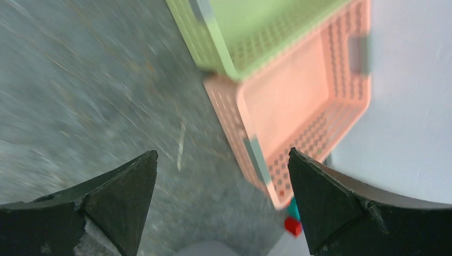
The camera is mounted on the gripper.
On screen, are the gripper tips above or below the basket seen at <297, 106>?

below

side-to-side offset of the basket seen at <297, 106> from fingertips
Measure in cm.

13.7 cm to the right

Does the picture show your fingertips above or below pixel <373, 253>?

above

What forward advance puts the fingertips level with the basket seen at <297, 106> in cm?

22.4 cm

